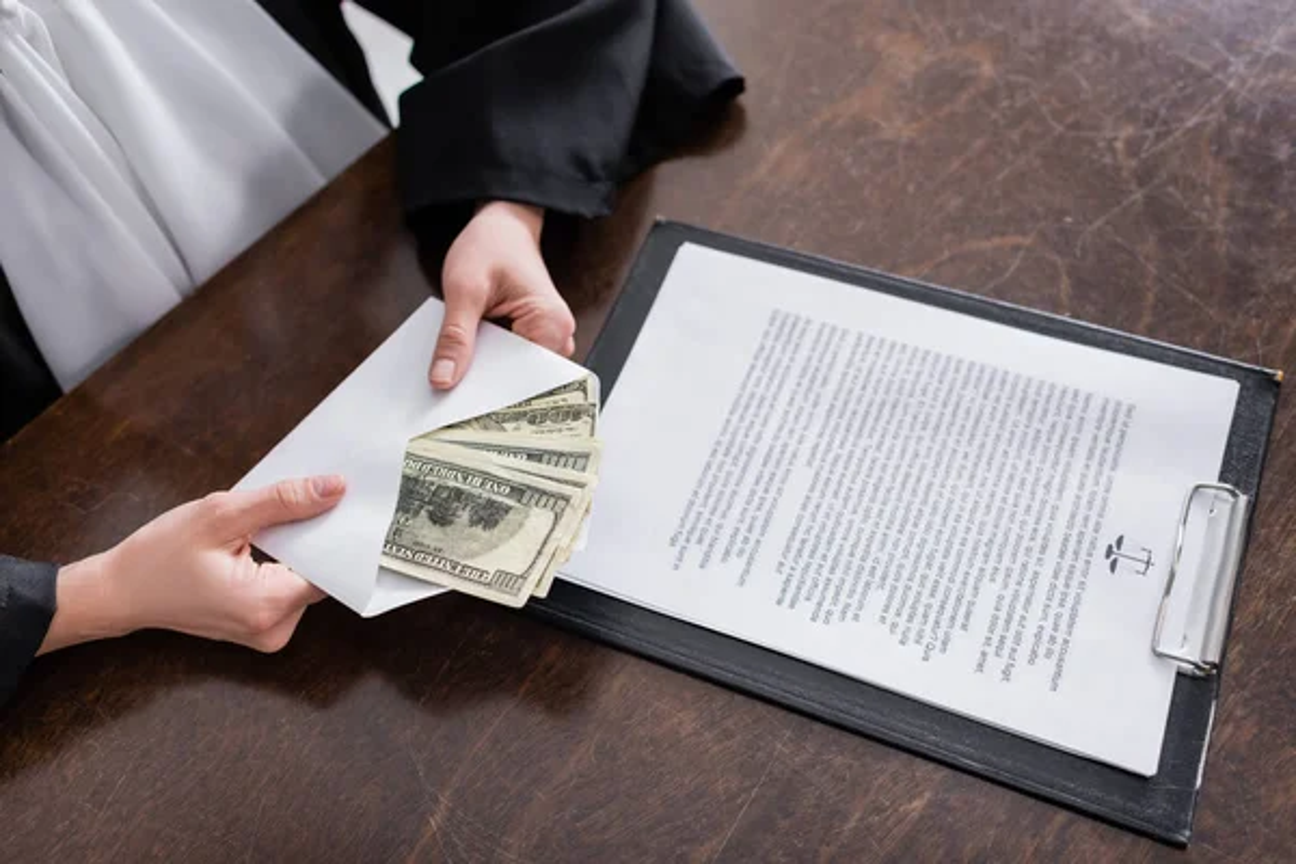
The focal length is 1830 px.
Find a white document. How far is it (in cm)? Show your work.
Pixel: (908, 500)
Endpoints: (610, 402), (1161, 584)
Size in the image = sqrt((1161 - 610)^2 + (584 - 402)^2) = 580 px
True size ≈ 26.4 cm
Depth = focal length * true size / size in the image = 1830 * 26.4 / 580 = 83.3 cm
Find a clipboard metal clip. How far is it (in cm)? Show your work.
Pixel: (1204, 584)
Endpoints: (1184, 670), (1223, 484)
Size in the image = sqrt((1223 - 1184)^2 + (670 - 484)^2) = 190 px
True size ≈ 8.2 cm
Depth = focal length * true size / size in the image = 1830 * 8.2 / 190 = 79.0 cm
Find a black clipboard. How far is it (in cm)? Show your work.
Pixel: (897, 709)
Endpoints: (592, 366), (1208, 716)
Size in the image = sqrt((1208 - 592)^2 + (716 - 366)^2) = 708 px
True size ≈ 30.0 cm
Depth = focal length * true size / size in the image = 1830 * 30.0 / 708 = 77.5 cm
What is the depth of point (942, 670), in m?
0.778
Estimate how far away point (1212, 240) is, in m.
0.918
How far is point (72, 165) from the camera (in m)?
0.956
